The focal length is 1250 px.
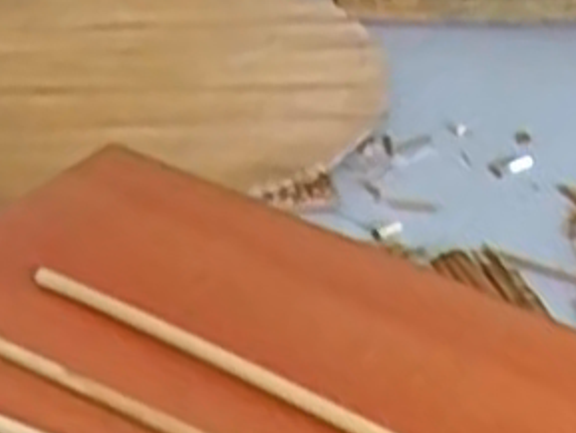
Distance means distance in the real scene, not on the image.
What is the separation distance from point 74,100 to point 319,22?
309 millimetres

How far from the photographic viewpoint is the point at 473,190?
3.712 feet

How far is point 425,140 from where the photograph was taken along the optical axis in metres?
1.188

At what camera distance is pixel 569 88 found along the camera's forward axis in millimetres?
1268

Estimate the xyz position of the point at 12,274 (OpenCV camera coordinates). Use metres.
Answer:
(-0.136, 0.029, 0.611)

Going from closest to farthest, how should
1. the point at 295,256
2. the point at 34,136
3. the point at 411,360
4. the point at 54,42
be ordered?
the point at 411,360 → the point at 295,256 → the point at 34,136 → the point at 54,42

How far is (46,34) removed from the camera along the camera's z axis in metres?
1.305

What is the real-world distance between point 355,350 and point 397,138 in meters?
0.633

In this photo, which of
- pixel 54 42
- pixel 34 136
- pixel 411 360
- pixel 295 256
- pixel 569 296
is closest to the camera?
pixel 411 360

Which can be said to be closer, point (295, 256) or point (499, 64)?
point (295, 256)

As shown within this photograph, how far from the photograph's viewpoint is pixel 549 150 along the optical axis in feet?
3.880

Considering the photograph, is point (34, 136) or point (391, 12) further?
point (391, 12)

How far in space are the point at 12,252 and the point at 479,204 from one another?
57.8 cm

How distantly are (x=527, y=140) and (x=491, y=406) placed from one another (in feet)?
2.239

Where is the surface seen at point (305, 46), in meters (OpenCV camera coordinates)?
(0.018, -0.175, 1.295)

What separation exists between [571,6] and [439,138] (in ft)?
0.980

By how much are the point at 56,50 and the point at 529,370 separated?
2.683 ft

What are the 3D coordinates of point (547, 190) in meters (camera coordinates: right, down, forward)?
(0.228, -0.023, 1.128)

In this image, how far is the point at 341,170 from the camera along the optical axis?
1.128 meters

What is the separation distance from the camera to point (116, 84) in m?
1.219

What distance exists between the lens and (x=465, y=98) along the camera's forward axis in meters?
1.239

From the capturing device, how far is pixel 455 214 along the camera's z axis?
3.599ft

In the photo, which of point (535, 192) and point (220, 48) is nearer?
point (535, 192)
